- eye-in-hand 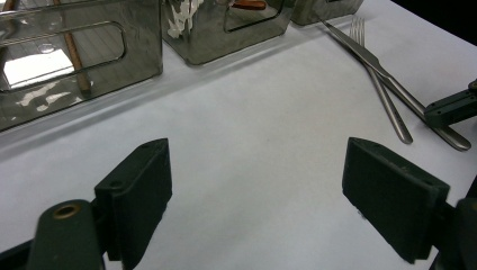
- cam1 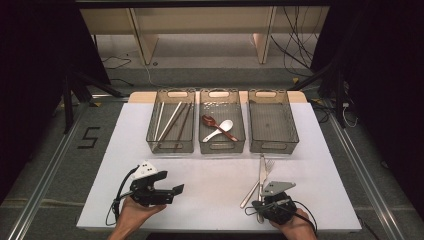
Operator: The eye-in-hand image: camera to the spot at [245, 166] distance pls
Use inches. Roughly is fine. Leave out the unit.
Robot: 8
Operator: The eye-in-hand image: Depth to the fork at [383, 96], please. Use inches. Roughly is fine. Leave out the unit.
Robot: 11
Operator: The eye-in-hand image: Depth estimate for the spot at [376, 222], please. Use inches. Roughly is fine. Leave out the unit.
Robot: 3
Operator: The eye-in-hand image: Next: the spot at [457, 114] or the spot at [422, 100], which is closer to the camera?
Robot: spot at [457, 114]
